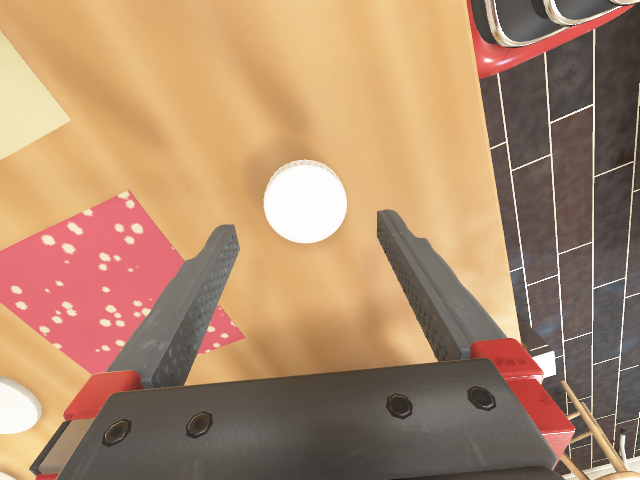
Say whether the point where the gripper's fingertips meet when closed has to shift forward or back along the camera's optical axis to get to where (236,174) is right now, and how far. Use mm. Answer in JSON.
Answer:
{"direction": "forward", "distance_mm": 35}

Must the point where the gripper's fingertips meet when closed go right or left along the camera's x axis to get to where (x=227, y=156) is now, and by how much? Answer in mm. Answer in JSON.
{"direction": "left", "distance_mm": 56}

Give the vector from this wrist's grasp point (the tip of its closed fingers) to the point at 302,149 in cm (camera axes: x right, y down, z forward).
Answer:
(-0.4, -5.6, 2.9)

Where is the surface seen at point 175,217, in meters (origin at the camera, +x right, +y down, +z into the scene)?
(-0.108, -0.017, 0.216)

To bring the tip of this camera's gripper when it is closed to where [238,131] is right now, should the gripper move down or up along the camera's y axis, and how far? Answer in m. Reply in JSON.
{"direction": "up", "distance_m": 0.066}

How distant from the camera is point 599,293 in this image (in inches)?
55.37

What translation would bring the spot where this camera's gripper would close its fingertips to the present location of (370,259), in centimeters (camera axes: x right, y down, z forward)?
(5.0, 2.2, 7.3)

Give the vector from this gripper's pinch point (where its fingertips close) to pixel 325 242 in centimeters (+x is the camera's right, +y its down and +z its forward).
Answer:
(1.2, 0.8, 6.3)

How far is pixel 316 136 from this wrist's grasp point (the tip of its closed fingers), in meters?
0.069

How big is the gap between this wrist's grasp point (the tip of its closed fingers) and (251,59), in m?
0.107

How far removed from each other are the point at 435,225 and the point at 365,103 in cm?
10.8

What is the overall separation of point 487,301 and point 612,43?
1228mm

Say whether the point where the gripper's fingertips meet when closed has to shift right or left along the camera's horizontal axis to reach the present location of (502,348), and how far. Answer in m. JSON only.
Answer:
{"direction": "right", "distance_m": 0.053}

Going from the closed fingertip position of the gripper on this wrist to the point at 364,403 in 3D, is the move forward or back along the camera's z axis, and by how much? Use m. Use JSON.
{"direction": "back", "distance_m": 0.114}

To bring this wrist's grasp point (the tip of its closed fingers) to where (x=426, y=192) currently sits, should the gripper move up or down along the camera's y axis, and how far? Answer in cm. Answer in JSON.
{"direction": "up", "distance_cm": 3.0}

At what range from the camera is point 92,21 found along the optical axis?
0.160 m

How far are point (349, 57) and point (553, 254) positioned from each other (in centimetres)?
152.3

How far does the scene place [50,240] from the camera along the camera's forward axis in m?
0.219

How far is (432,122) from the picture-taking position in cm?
19.3

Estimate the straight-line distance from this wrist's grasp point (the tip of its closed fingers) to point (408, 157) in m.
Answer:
0.094
